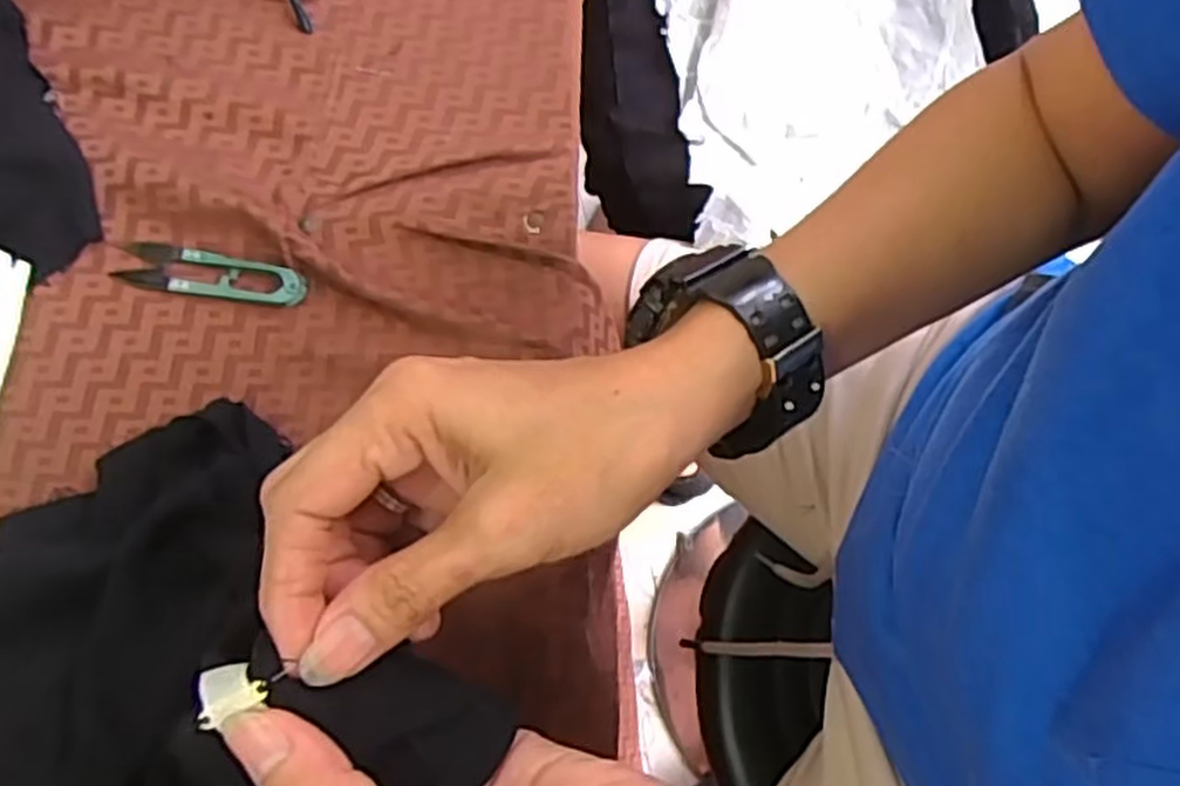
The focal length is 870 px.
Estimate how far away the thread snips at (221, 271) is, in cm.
45.0
